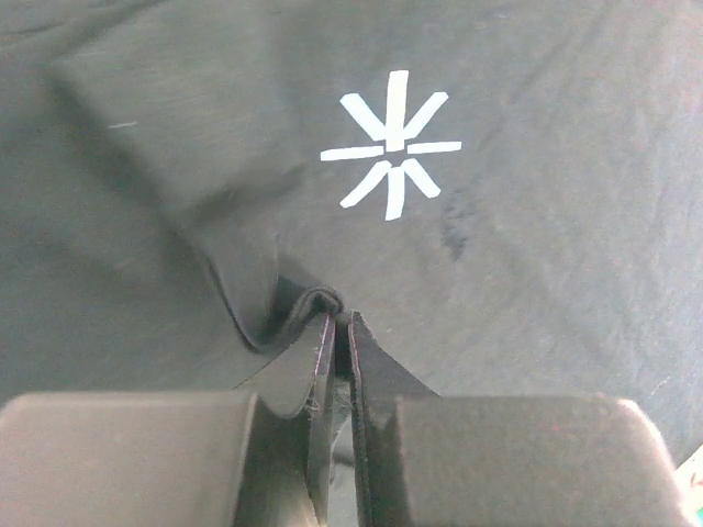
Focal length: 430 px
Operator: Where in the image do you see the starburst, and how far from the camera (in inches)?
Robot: (392,148), 6.4 inches
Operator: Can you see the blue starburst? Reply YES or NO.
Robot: NO.
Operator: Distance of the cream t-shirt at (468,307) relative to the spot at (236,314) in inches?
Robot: This photo doesn't show any cream t-shirt.
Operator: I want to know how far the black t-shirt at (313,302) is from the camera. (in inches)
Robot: Seen from the camera, the black t-shirt at (313,302) lies at a depth of 6.8 inches.
